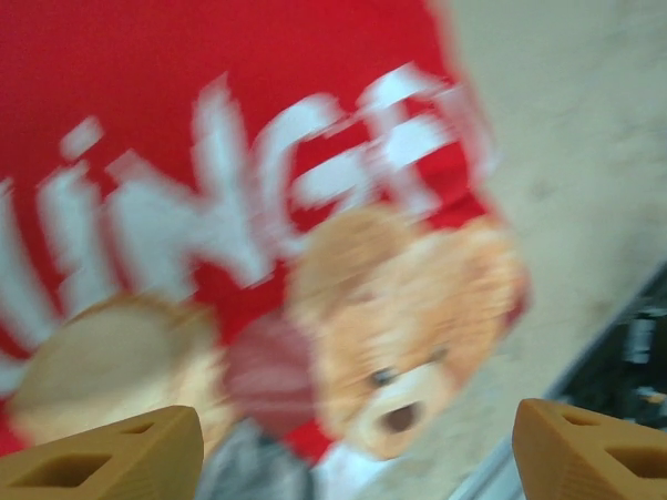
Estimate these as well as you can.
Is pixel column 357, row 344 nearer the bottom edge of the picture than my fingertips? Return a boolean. False
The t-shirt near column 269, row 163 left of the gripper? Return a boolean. True
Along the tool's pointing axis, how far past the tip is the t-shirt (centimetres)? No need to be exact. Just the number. 8
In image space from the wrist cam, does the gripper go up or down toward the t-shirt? up
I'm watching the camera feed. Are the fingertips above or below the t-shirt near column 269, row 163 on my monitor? Below
